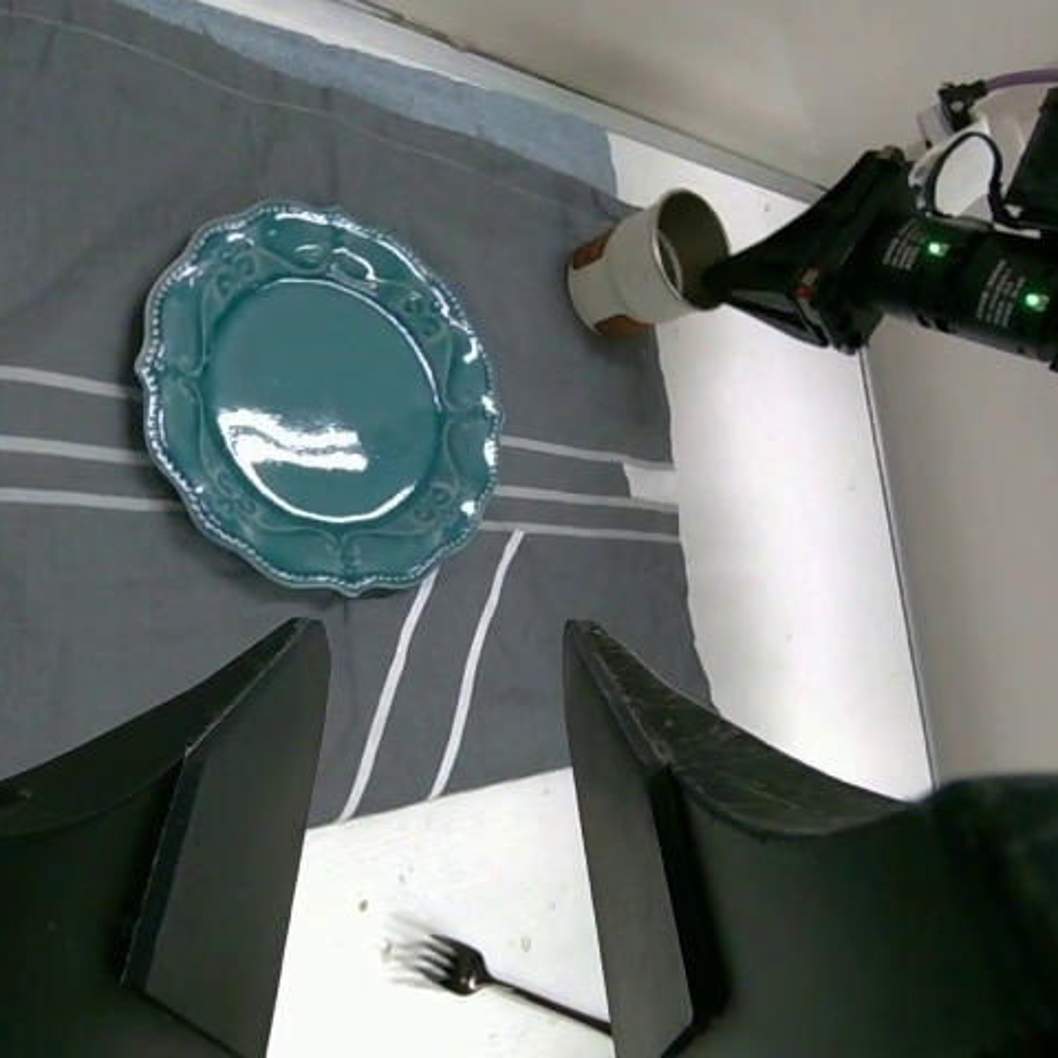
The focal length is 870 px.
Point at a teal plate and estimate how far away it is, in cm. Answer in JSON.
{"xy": [322, 417], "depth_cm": 44.9}
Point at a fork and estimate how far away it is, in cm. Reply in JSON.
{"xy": [446, 959], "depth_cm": 45.0}
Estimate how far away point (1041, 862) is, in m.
0.032
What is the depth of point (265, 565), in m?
0.406
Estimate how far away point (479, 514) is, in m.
0.481
